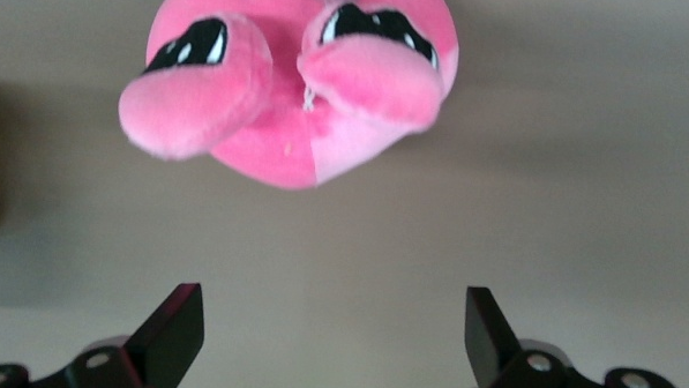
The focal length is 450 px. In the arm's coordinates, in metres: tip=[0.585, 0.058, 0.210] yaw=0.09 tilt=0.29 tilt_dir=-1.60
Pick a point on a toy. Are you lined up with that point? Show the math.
Toy: at (351, 34)
Going straight down, the gripper lands at: (361, 103)
Error right in the image ≈ 0.005 m (as if seen from straight overhead; perspective puts the point's pixel left of the landing spot)
Error up in the image ≈ 0.090 m
Image right, in the arm's axes = (cos(yaw), sin(yaw)) = (cos(0.09), sin(0.09)) = (0.996, 0.090)
Image up, in the arm's axes = (-sin(yaw), cos(yaw)) = (-0.090, 0.996)
Move = error right × image right + error up × image up = 0.005 × (0.996, 0.090) + 0.090 × (-0.090, 0.996) = (-0.003, 0.090) m
Goal = tip + move = (0.585, 0.058) + (-0.003, 0.090) = (0.582, 0.148) m
Distance to move = √((-0.003)² + 0.090²) = 0.090 m
Lined up (within 0.02 m)? 0.090 ≥ 0.02, so no
